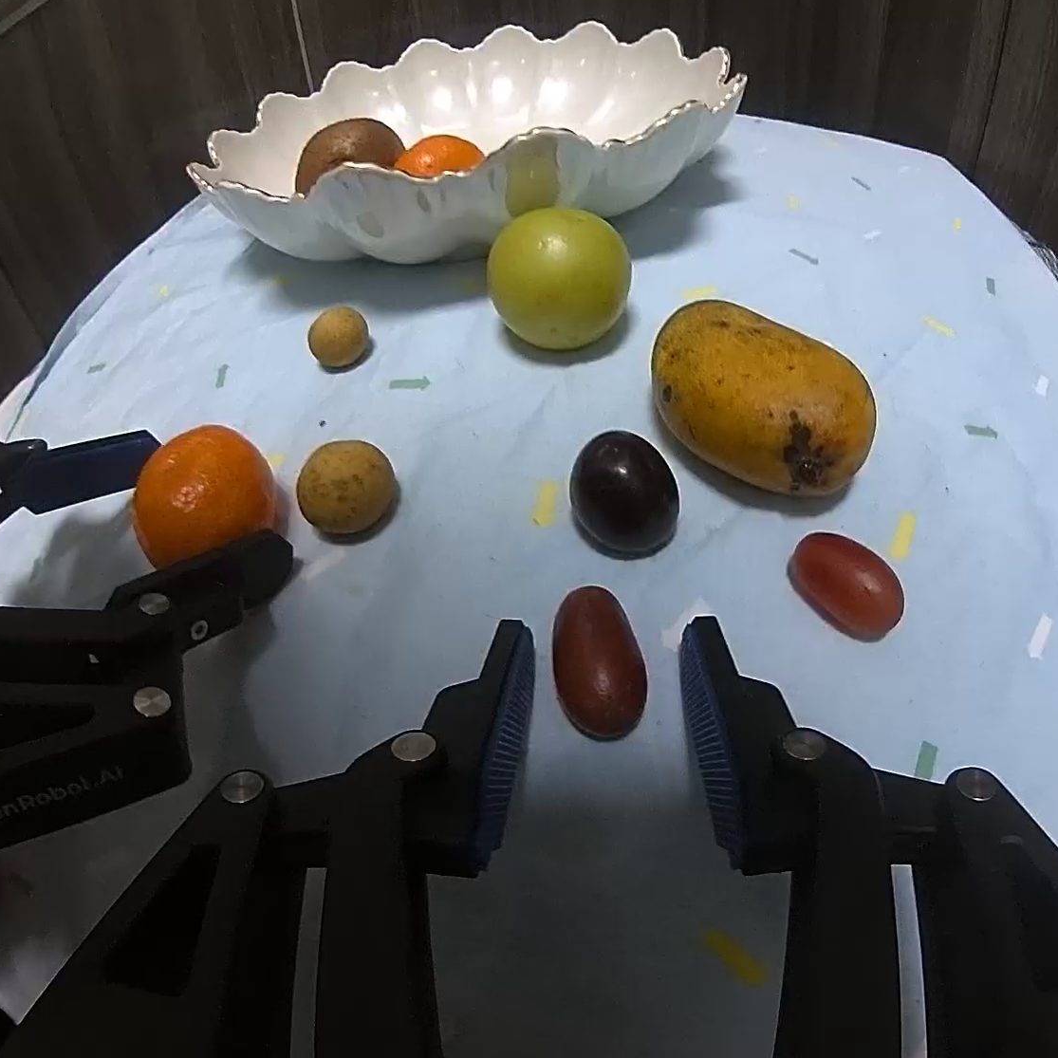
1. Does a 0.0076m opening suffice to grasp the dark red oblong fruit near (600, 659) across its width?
No
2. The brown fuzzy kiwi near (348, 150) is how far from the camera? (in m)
Approximately 0.198m
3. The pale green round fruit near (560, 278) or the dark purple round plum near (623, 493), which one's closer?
The dark purple round plum
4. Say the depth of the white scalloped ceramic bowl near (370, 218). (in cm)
Approximately 17.7cm
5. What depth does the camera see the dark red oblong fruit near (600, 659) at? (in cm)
Approximately 11.2cm
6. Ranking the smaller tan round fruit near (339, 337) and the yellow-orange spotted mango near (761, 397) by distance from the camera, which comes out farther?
The smaller tan round fruit
